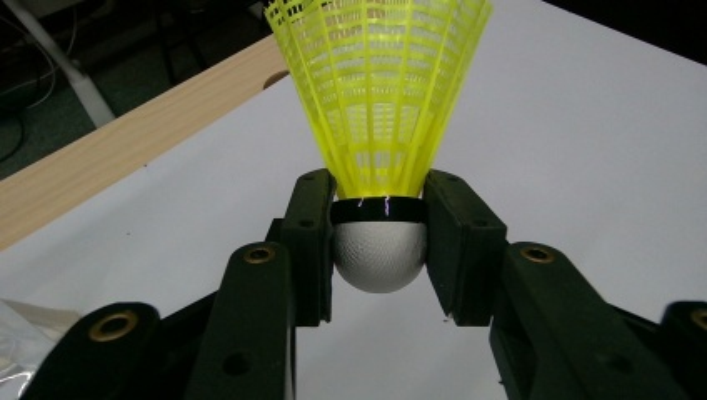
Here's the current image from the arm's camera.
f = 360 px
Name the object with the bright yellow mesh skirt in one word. Shuttlecock
Guess how far the shuttlecock at pixel (379, 125) is from the lens. Reply in plain English. The depth is 0.082 m.
hey which is further back, the surface at (345, 147) or the surface at (54, 237)
Reply in plain English. The surface at (54, 237) is deeper.
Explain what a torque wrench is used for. Tightening fasteners to a set torque.
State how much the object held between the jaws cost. Can't tell its price from the photo.
What's the depth of the surface at (170, 197) in this frame? Reply in plain English. That's 0.259 m.
how far away is the surface at (531, 260) from the camera in this shot
Reply in plain English. The surface at (531, 260) sits about 0.067 m away.
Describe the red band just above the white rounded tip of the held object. The band is black, not red.
